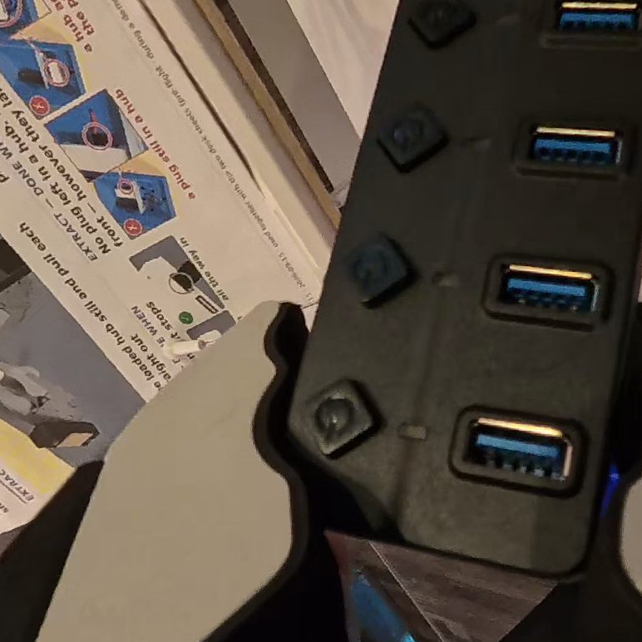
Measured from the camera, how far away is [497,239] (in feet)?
0.305

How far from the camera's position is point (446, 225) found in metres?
0.097

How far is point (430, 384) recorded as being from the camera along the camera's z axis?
90 millimetres

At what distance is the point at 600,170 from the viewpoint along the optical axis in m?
0.090

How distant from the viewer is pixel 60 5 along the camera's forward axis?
29.3cm

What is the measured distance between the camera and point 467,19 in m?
0.105
